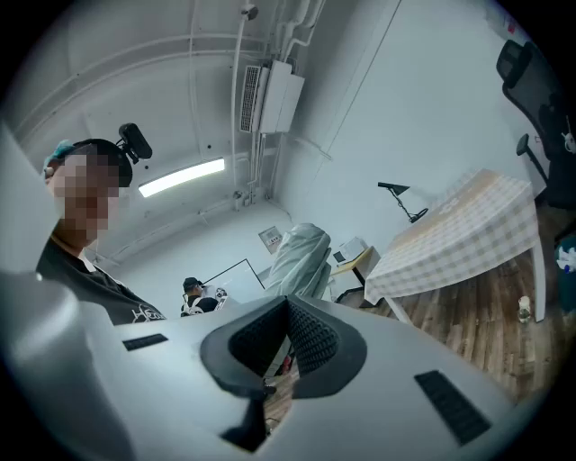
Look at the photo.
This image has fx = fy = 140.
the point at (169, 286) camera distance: 1.81 m
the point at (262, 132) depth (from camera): 1.33 m
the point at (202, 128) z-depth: 1.22 m
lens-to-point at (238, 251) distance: 2.37 m
